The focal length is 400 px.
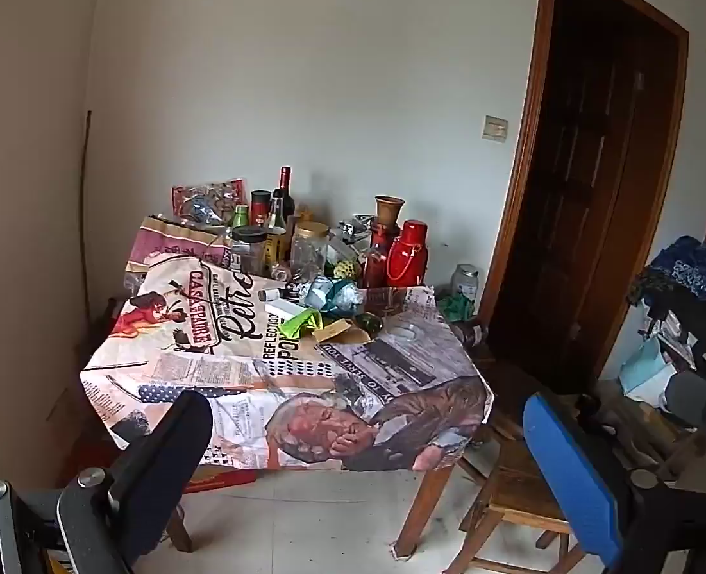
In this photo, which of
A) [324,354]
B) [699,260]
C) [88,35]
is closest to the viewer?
[324,354]

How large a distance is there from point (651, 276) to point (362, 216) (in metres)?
1.383

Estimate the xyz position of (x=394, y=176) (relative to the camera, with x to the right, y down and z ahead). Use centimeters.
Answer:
(13.9, -37.1, 128.8)

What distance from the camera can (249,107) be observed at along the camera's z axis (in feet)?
3.726

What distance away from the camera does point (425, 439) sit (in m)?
0.724

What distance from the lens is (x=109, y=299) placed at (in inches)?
52.17

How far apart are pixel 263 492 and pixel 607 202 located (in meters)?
2.043

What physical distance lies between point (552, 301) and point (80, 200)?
239.4 centimetres

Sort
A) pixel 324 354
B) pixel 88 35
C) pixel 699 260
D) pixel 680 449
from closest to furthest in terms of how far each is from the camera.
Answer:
pixel 324 354 → pixel 88 35 → pixel 680 449 → pixel 699 260

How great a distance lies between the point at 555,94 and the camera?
191.0 cm

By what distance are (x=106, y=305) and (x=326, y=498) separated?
1.096m

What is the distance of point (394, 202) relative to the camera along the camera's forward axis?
109.4cm

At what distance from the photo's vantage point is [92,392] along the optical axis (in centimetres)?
60.2

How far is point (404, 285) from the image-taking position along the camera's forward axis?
1044mm

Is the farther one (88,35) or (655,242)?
(655,242)

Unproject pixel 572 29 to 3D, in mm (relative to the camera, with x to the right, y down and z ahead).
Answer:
(1269, -1508, 1673)

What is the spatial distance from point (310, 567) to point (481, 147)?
148.6 cm

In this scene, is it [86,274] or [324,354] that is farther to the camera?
[86,274]

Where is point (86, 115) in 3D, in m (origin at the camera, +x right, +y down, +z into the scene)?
(-0.936, -0.594, 1.047)

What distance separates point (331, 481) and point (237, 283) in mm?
810

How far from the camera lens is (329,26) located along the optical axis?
3.431ft

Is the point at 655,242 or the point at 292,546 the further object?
the point at 655,242

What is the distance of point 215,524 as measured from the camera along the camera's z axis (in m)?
1.054
